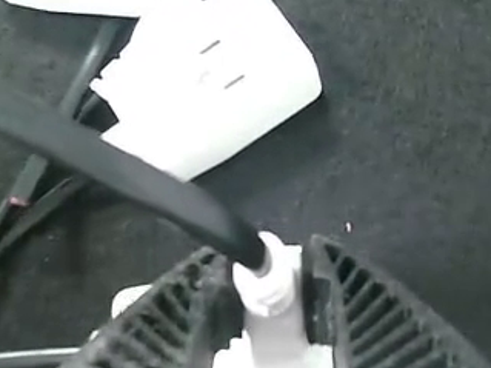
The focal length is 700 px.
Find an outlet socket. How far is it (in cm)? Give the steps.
Pixel: (208, 65)
Edges: (147, 10), (243, 147)
Size in the image = √((243 − 147)² + (147 − 10)²) = 167 px
Real size ≈ 4.5 cm
Distance from the camera = focal length × real size ÷ size in the image = 700 × 4.5 ÷ 167 = 18.9 cm
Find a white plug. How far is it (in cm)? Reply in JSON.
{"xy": [273, 341], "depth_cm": 12.8}
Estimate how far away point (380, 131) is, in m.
0.184
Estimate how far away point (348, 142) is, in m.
0.184
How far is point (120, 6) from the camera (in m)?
0.190
